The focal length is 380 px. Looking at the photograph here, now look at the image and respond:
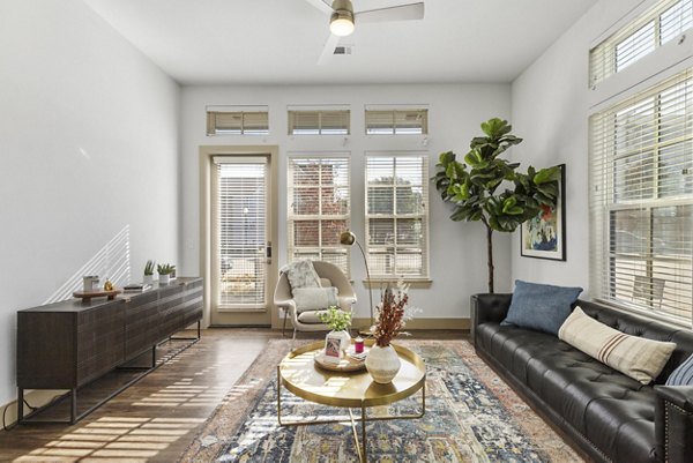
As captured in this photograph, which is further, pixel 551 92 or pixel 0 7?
pixel 551 92

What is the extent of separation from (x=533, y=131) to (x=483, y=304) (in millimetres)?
2236

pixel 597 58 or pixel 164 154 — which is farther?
pixel 164 154

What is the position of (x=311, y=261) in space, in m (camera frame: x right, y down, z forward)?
(-0.45, 0.38, 4.75)

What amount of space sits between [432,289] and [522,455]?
2.97 m

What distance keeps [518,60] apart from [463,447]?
4.20 metres

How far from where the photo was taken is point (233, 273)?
524 cm

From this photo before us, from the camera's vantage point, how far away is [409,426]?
2471 mm

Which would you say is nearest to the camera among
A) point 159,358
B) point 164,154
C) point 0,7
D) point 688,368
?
point 688,368

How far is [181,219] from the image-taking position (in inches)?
201

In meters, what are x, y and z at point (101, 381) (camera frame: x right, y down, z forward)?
(-2.19, 1.34, 3.35)

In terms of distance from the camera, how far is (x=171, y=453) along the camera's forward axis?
2.25 meters

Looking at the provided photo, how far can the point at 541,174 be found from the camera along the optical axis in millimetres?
3826

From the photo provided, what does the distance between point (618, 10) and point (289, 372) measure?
12.5 feet

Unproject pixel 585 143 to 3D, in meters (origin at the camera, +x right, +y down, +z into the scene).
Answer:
(2.22, -0.82, 3.49)

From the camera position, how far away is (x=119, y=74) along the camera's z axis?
12.5 ft

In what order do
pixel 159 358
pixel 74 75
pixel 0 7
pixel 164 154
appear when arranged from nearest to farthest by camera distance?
pixel 0 7 → pixel 74 75 → pixel 159 358 → pixel 164 154

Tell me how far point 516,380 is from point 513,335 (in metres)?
0.42

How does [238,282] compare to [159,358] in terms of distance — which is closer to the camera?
[159,358]

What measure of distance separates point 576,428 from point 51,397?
366cm

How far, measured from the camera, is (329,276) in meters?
4.79

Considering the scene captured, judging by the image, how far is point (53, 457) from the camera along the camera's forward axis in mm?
2217

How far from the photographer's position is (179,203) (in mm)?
5090
